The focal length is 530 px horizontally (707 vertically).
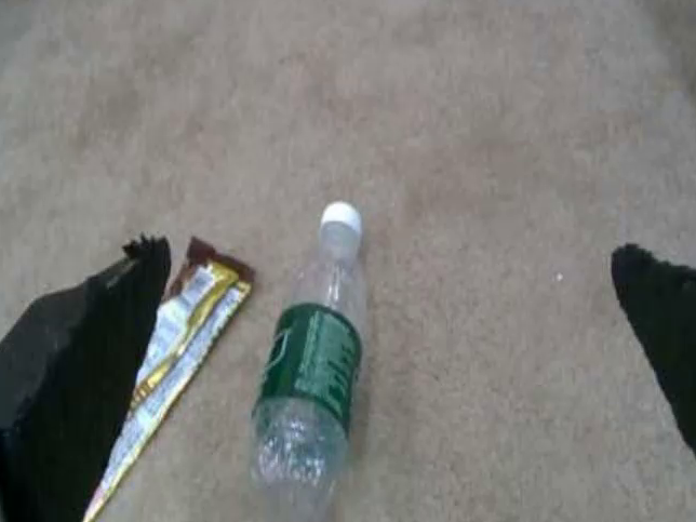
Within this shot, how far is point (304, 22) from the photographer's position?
0.617 metres

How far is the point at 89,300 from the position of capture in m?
0.091

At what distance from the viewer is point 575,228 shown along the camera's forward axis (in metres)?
0.387

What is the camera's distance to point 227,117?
555mm

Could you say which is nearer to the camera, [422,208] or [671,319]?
[671,319]

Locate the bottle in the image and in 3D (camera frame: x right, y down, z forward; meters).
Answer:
(307, 370), at (-0.023, 0.047, 0.300)

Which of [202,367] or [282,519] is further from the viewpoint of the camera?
[202,367]

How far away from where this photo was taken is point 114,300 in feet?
0.313

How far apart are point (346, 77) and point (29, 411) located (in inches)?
19.67

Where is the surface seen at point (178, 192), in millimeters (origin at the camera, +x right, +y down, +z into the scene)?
(-164, -50, 509)

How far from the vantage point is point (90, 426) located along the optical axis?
0.086 meters

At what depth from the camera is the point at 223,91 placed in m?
0.580

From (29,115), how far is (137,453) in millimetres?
448

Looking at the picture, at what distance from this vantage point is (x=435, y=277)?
39.3cm

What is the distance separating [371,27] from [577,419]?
1.275ft

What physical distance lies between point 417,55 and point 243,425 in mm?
329

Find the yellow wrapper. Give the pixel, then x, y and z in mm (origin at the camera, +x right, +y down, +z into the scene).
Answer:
(176,356), at (-132, 55, 403)

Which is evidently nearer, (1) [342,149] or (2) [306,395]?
(2) [306,395]

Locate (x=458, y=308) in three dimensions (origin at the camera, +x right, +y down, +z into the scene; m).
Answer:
(0.079, 0.025, 0.374)
